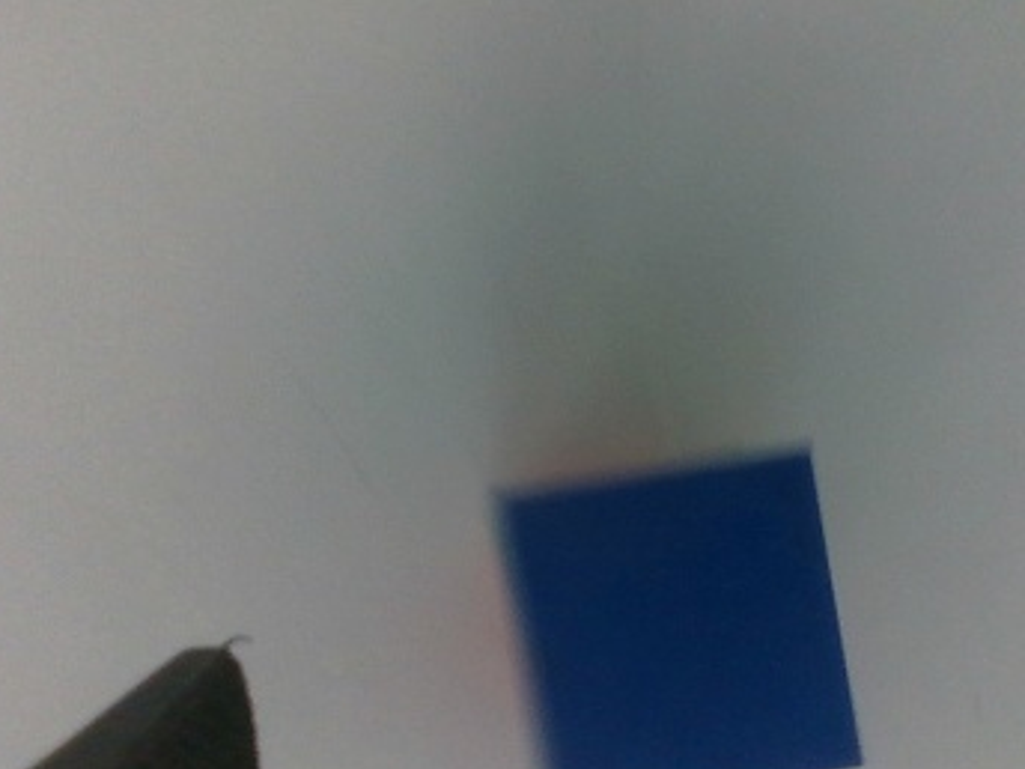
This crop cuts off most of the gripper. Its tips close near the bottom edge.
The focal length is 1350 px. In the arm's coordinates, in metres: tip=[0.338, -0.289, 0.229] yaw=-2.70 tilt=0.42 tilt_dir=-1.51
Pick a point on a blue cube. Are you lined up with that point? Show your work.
Blue cube: pixel (680, 624)
Where the gripper would land: (511, 540)
Offset right in the picture ≈ 0.019 m
Offset up in the picture ≈ -0.006 m
Picture right, in the arm's axes = (cos(yaw), sin(yaw)) = (cos(-2.70), sin(-2.70)) = (-0.904, -0.427)
Picture up, in the arm's axes = (-sin(yaw), cos(yaw)) = (0.427, -0.904)
Move = offset right · picture right + offset up · picture up = 0.019 · (-0.904, -0.427) + (-0.006) · (0.427, -0.904) = (-0.020, -0.003) m
New position = tip + move = (0.338, -0.289) + (-0.020, -0.003) = (0.318, -0.292) m
Length of the move = √((-0.020)² + (-0.003)²) = 0.02022 m
Lined up (within 0.02 m)? 0.02022 ≥ 0.02, so no
